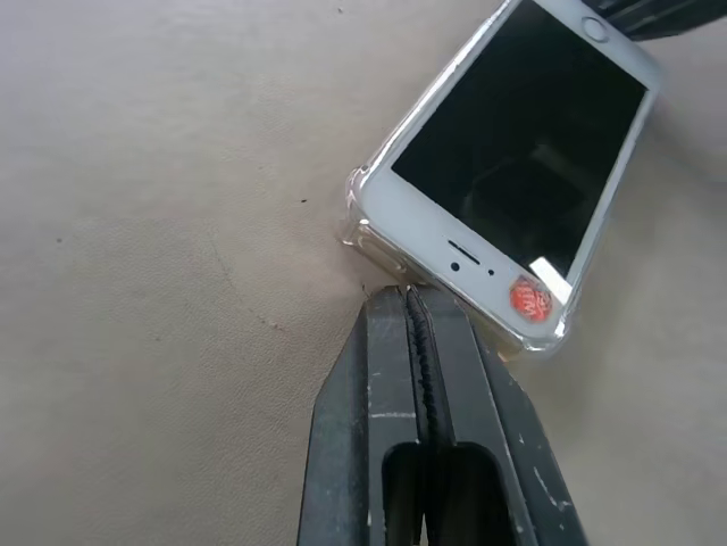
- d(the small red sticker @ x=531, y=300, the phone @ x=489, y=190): 3 centimetres.
